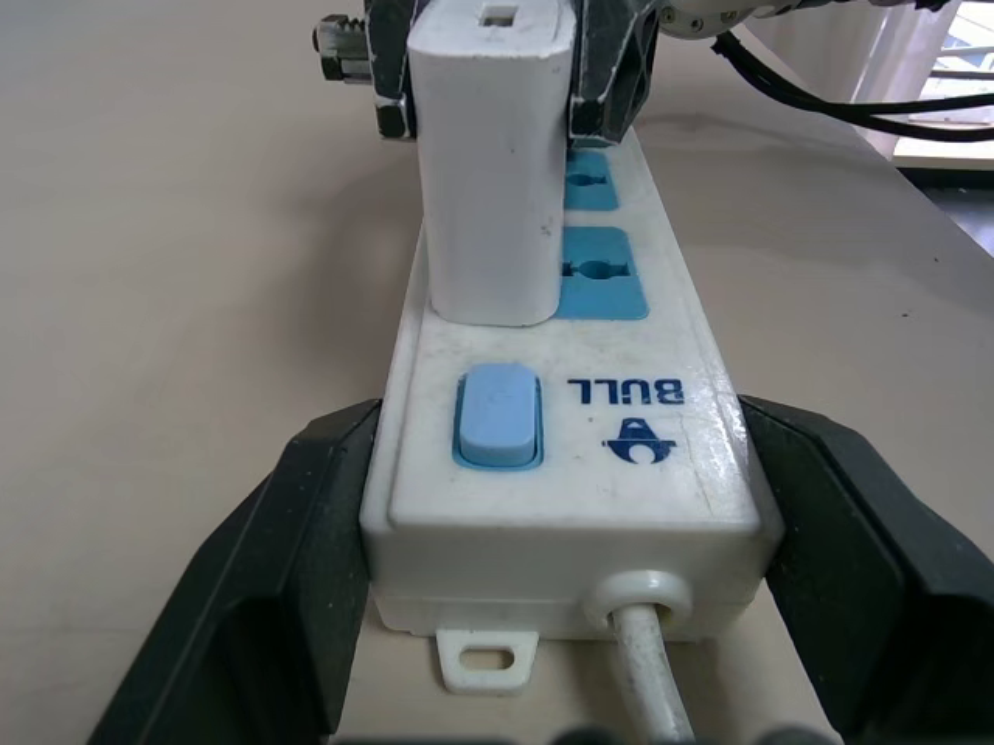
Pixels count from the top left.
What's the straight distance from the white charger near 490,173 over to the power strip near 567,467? Roughly 4.3 centimetres.
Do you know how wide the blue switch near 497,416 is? It's about 1.2 centimetres across.
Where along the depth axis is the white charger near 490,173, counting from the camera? Estimated at 8.7 centimetres.
